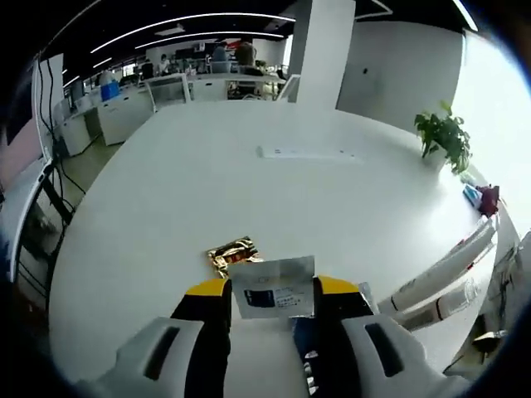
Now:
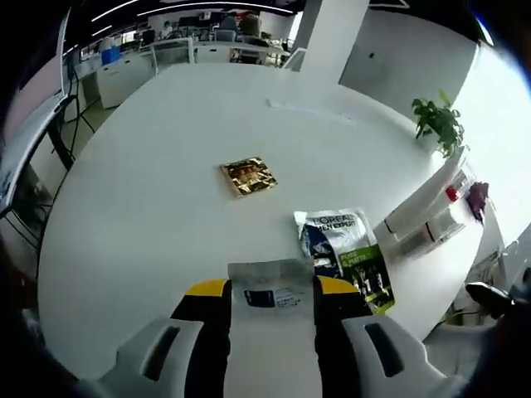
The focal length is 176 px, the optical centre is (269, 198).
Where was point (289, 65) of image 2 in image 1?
[285, 94]
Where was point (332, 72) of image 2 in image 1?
[328, 96]
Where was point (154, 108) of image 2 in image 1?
[141, 167]
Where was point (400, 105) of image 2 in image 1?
[399, 119]
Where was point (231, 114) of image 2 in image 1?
[219, 174]
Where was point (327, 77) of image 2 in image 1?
[324, 103]
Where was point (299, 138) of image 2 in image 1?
[295, 200]
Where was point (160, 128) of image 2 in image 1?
[145, 198]
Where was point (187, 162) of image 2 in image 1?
[171, 247]
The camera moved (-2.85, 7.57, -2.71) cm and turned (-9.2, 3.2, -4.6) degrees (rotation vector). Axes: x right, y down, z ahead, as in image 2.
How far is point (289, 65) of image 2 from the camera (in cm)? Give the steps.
Match in image 1: (285, 94)
Lens distortion: too large to triangulate
Depth by eye ≈ 138.1 cm
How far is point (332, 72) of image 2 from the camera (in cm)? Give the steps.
Match in image 1: (328, 96)
Lens distortion: too large to triangulate
Depth by eye ≈ 212.8 cm
